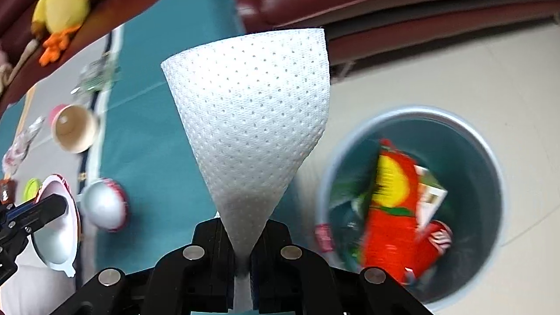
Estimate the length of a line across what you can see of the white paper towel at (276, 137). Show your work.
Real span ≈ 3.7 cm
Edge pixels: (198, 167), (327, 119)
Apparent span = √((327 − 198)² + (167 − 119)²) = 138 px
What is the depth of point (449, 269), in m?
0.230
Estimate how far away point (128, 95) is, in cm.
37.9
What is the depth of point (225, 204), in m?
0.074
